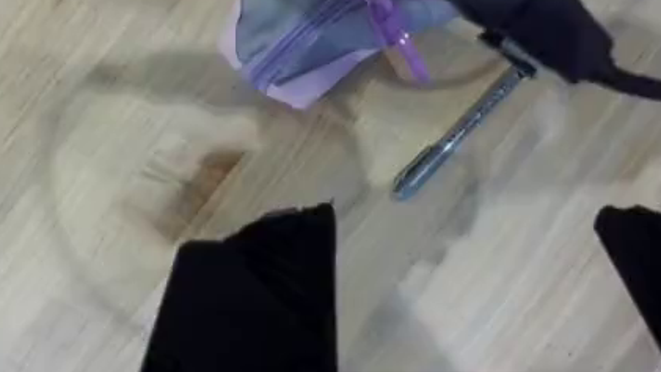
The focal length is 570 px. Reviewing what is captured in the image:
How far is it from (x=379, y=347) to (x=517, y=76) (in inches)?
8.41

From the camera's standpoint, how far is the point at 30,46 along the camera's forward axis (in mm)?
351

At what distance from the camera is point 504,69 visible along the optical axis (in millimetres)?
402

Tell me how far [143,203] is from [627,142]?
1.144ft

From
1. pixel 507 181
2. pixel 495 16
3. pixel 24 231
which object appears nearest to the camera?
pixel 495 16

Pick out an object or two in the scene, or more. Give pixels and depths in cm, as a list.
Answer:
- bag [303, 5]: 29.5 cm

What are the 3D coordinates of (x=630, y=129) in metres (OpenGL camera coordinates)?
(0.224, 0.042, -0.423)

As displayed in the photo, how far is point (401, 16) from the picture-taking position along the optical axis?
0.292 m

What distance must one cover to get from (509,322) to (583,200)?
10.6cm

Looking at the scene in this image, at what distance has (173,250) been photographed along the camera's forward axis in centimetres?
37.6

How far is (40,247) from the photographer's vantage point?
36.3 centimetres

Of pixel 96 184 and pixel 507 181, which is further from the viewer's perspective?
pixel 507 181

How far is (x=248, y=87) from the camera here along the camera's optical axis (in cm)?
37.4

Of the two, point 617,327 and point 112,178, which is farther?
point 617,327

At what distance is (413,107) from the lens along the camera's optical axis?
39.4 cm

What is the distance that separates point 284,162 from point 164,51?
105mm

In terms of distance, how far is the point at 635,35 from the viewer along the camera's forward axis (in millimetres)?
417

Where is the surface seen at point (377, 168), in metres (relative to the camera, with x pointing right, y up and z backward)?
(0.033, 0.012, -0.394)
